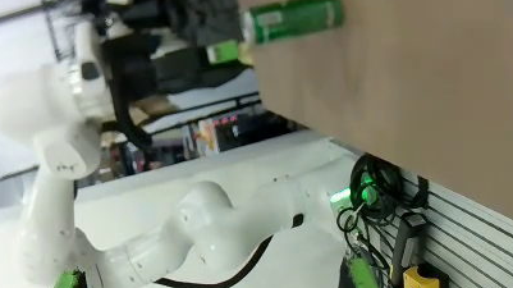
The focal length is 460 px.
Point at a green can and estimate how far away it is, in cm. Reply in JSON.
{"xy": [317, 12], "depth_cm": 58.9}
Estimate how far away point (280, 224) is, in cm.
96.0
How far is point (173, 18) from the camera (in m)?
2.051
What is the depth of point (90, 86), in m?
0.565
